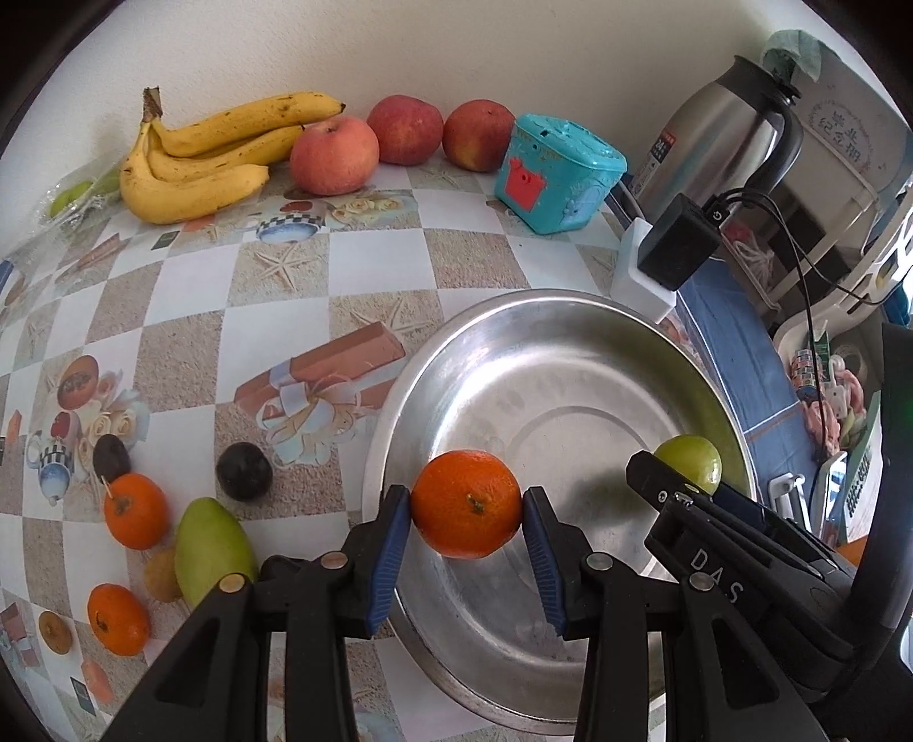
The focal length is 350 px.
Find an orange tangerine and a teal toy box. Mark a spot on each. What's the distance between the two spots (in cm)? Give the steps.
Orange tangerine: pixel (465, 503), depth ≈ 11.0 cm
Teal toy box: pixel (557, 174), depth ≈ 21.0 cm
Gap across the image ≈ 20.9 cm
Depth gap = 21.0 - 11.0 = 10.0 cm
Straight-line distance = √(gap across the image² + depth gap²) = √(20.9² + 10.0²) = 23.2 cm
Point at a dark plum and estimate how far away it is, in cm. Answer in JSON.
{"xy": [244, 471], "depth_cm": 12.5}
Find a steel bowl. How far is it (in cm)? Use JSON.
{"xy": [571, 366], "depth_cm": 20.6}
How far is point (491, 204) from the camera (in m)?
0.27
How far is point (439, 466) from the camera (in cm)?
12.0
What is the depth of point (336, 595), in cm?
6.8
